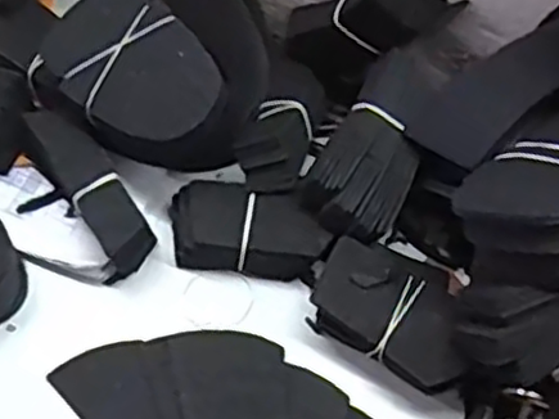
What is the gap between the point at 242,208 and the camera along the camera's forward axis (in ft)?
1.971

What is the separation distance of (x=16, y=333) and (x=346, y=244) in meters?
0.243

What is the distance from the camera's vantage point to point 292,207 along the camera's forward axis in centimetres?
60.4

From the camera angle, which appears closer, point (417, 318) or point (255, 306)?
point (417, 318)

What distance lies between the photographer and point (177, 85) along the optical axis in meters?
0.571

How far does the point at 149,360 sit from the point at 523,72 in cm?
32.1

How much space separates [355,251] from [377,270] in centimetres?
2.2

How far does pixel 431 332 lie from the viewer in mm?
550

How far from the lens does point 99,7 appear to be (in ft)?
1.973

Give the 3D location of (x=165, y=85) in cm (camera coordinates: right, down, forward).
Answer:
(-7.9, -8.6, 57.5)

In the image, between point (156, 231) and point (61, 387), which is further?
point (156, 231)

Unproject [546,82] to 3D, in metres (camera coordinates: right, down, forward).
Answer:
(0.173, -0.082, 0.525)

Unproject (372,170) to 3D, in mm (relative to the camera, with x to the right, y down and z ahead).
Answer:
(65, -27, 575)

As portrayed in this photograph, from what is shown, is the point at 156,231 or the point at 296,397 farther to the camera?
the point at 156,231

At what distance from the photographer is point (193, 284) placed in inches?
24.25

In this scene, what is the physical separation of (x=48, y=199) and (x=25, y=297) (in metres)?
0.075

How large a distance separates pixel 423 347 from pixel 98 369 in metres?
0.225

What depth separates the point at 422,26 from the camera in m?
0.564

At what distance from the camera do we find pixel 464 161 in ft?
1.807

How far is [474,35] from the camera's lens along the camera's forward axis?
593 millimetres

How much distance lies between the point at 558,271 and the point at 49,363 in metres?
0.347
